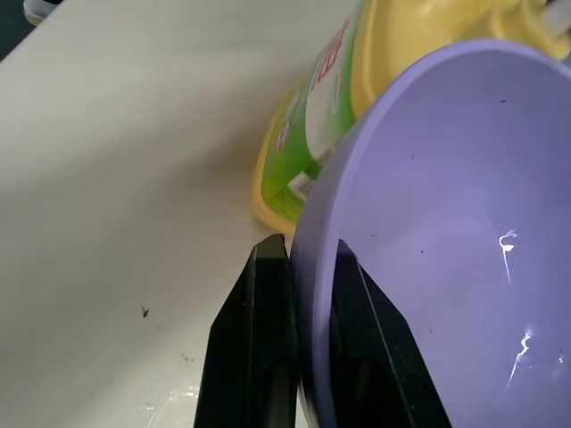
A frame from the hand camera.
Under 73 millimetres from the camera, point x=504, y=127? Nope
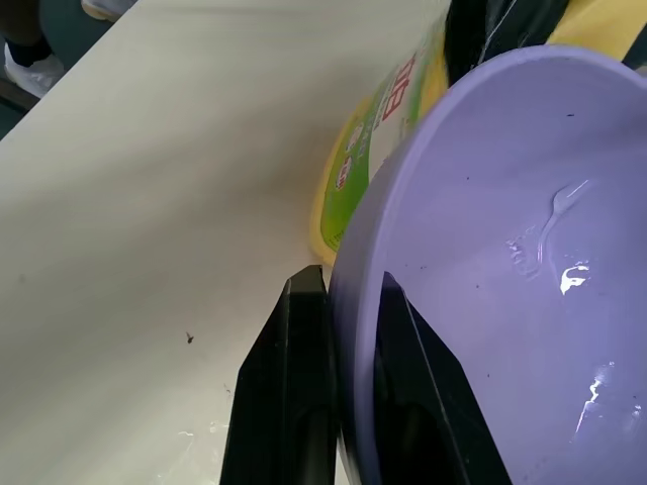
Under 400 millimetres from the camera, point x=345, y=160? Yep
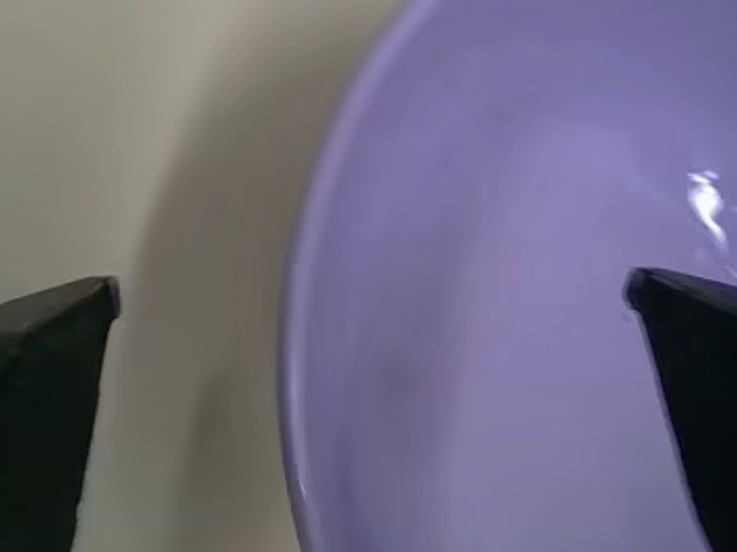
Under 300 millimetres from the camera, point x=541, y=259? Yep
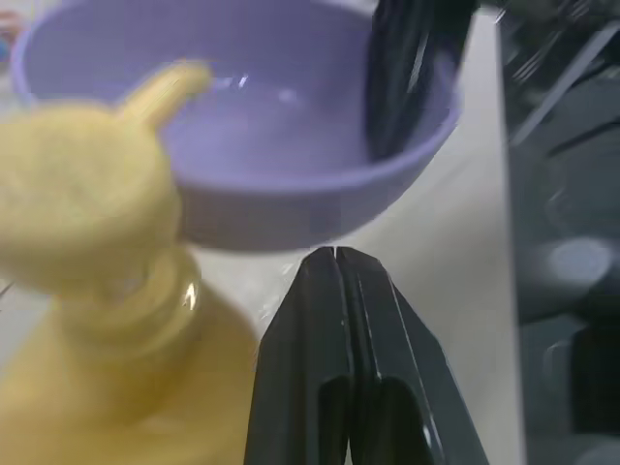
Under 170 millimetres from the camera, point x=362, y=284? Yep
